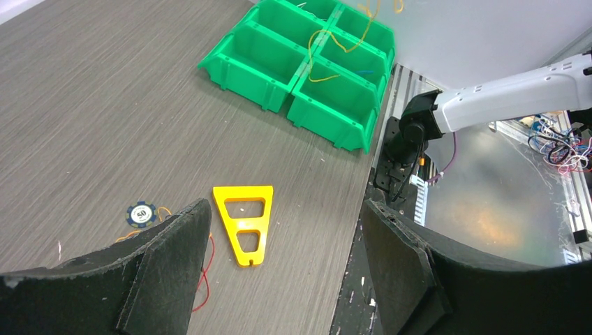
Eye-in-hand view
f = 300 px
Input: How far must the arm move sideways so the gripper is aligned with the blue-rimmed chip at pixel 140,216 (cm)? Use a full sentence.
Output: Measured left/right from the fingertips, the blue-rimmed chip at pixel 140,216 sits 21.8 cm to the left.
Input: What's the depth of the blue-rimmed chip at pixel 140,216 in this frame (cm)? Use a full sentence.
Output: Measured from the camera, the blue-rimmed chip at pixel 140,216 is 42.9 cm away.
